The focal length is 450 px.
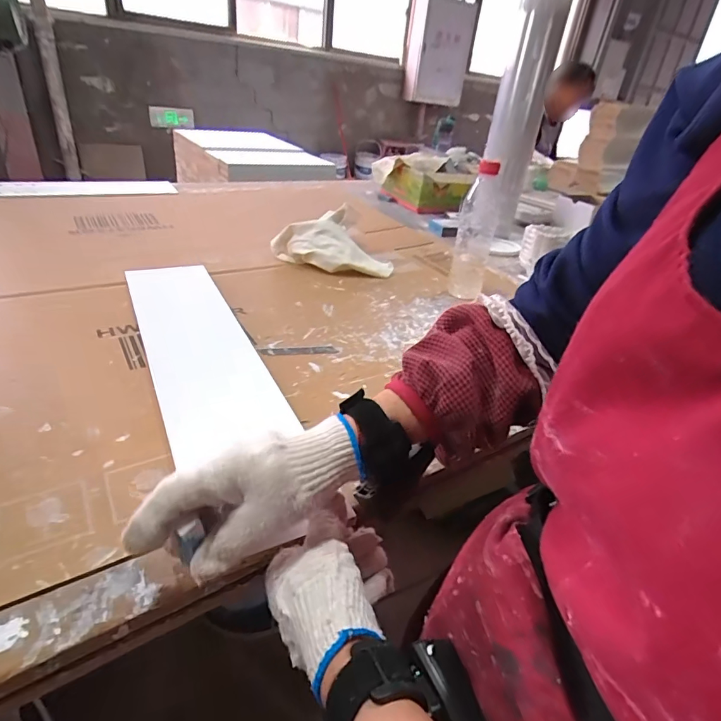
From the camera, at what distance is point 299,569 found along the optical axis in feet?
0.983

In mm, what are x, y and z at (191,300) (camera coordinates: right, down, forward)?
(-241, -85, 647)

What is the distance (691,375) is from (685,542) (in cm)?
4.6

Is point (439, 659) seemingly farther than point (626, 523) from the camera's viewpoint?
Yes

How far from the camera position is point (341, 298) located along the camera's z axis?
75.1 cm

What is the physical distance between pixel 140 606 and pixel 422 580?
846 mm

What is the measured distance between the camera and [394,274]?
0.868 m

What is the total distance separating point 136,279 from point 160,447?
0.374m

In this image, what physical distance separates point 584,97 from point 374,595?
269.1cm

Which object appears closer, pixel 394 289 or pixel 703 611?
pixel 703 611

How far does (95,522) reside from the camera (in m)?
0.350

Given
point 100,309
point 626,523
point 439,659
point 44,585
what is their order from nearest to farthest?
point 626,523 → point 439,659 → point 44,585 → point 100,309

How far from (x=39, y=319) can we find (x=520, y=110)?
1.043 meters

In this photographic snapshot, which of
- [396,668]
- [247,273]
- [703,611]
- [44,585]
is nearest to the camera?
[703,611]

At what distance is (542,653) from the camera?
233mm

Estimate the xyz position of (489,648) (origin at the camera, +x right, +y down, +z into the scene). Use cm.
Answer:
(7.2, 16.0, 25.2)

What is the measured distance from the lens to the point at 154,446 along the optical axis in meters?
0.421

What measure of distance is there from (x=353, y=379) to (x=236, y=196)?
918mm

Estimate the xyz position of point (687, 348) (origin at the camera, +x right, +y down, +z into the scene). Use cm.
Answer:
(9.5, -0.4, 13.2)

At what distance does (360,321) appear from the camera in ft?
2.242

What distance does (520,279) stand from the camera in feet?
3.035

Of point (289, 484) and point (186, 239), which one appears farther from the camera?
point (186, 239)

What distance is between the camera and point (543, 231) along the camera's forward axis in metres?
0.957
